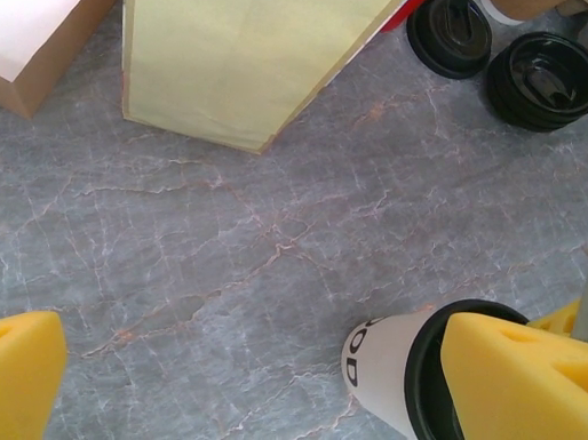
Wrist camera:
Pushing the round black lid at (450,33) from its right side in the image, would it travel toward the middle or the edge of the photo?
The middle
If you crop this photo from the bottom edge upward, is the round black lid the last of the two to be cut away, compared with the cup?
Yes
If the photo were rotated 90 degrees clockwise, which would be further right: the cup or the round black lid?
The round black lid
